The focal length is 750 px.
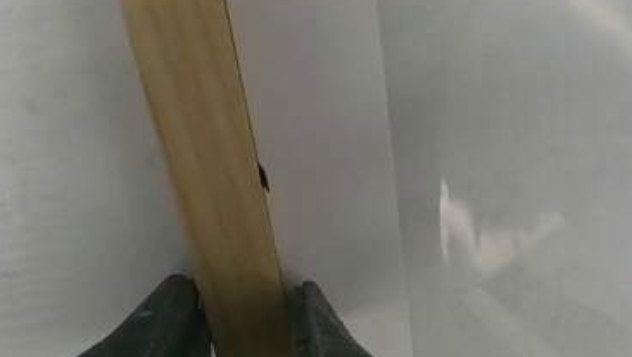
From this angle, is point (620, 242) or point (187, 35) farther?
point (620, 242)

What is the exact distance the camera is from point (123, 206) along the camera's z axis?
13.7 cm

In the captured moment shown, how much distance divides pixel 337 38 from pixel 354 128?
0.02m

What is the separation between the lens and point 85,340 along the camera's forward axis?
5.81 inches

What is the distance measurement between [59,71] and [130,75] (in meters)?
0.01

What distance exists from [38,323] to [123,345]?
5.0cm

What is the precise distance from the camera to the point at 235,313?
141mm

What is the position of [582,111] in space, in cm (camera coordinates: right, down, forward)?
(5.2, -1.3, 15.0)

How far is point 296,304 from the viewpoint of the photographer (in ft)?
0.42

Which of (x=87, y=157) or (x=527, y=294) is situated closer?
(x=87, y=157)

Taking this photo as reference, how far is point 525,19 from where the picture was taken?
138mm

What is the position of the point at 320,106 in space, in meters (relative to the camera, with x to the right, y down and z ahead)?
(0.000, -0.013, 0.136)

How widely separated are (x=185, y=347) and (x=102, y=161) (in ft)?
0.15

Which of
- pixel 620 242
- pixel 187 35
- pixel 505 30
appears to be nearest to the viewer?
pixel 187 35

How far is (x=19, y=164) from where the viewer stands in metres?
0.13

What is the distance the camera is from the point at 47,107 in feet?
0.41

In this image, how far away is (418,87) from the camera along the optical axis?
0.14m

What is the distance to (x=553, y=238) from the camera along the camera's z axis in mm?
162

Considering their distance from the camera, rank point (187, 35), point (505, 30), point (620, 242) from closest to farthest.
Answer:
point (187, 35) → point (505, 30) → point (620, 242)

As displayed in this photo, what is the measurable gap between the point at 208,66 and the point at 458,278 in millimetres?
74

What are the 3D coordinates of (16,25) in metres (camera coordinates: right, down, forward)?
(-0.049, -0.025, 0.119)

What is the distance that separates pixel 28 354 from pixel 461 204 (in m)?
0.09
